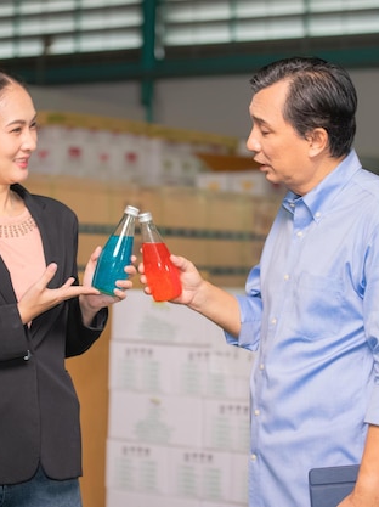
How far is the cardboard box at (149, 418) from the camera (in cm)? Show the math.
Endpoints: (108, 414), (202, 423)
True span: about 38.9 cm
Apparent span = sqrt((202 - 108)^2 + (423 - 414)^2) = 94 px
Focal length: about 1010 px
Distance = focal length * true span / apparent span = 1010 * 38.9 / 94 = 418.0 cm
